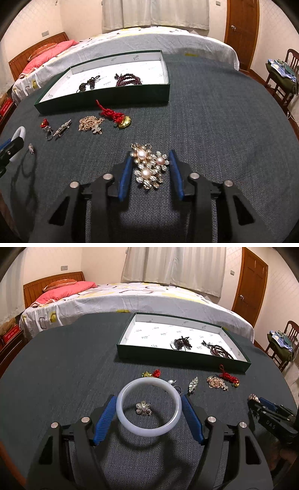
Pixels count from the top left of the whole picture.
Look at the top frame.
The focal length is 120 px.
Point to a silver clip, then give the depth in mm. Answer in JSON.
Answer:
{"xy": [63, 129], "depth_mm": 157}

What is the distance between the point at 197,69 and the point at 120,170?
291mm

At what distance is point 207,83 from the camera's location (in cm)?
22.1

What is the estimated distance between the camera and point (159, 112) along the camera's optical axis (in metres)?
0.172

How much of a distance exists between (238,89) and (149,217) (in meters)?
0.303

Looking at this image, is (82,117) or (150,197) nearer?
(150,197)

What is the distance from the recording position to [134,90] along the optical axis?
16.8cm

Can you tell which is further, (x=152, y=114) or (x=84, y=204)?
(x=152, y=114)

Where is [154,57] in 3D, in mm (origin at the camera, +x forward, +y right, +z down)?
(311, 13, -191)

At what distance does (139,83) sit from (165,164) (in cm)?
15.3

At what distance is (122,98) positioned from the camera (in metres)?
0.179

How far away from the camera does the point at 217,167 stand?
10.9cm

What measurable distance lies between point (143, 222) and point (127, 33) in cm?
91.1

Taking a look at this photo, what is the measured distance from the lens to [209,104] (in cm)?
18.0

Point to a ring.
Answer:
(49, 135)

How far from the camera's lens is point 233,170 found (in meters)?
0.103

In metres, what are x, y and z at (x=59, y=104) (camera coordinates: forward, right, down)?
(0.183, -0.185, -0.038)

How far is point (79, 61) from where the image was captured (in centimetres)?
48.7

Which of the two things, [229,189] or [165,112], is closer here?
[229,189]
